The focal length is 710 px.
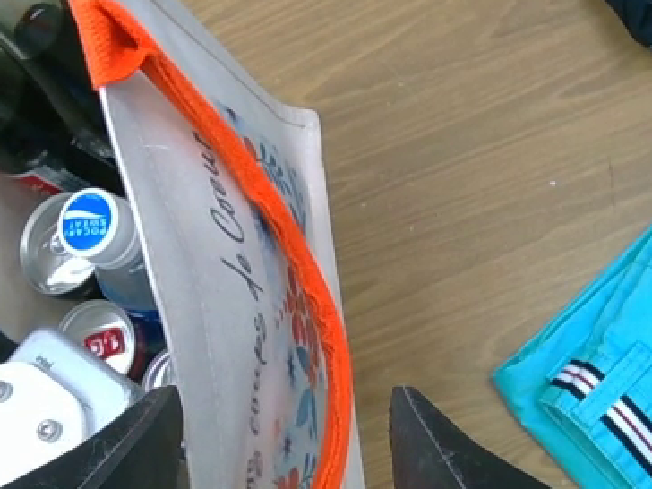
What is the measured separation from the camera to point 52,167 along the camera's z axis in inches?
14.21

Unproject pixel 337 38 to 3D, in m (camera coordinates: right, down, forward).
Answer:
(0.008, -0.146, 0.520)

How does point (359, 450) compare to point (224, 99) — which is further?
point (359, 450)

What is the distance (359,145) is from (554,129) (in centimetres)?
12.7

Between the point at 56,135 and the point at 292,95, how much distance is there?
0.207 meters

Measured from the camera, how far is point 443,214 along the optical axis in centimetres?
46.0

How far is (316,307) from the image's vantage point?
30.7 cm

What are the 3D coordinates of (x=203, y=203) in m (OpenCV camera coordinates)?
(-0.045, -0.015, 0.257)

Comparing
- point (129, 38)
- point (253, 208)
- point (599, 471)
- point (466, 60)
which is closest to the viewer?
point (129, 38)

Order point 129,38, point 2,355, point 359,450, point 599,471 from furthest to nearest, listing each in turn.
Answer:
point 359,450 > point 599,471 > point 129,38 > point 2,355

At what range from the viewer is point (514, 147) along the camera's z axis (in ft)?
1.498

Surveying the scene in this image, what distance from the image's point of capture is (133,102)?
245 millimetres

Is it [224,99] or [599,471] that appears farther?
[599,471]

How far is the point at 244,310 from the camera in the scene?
0.251 metres

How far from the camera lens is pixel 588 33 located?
46.1 centimetres

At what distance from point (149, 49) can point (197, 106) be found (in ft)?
0.093

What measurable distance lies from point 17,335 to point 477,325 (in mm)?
264

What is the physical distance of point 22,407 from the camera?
16.7cm

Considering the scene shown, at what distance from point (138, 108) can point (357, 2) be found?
31.4cm

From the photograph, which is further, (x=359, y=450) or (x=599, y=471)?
(x=359, y=450)

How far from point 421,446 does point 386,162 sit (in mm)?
383

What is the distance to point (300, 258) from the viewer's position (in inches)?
11.80

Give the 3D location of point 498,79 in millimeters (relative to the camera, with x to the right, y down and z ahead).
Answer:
(112, -106, 472)
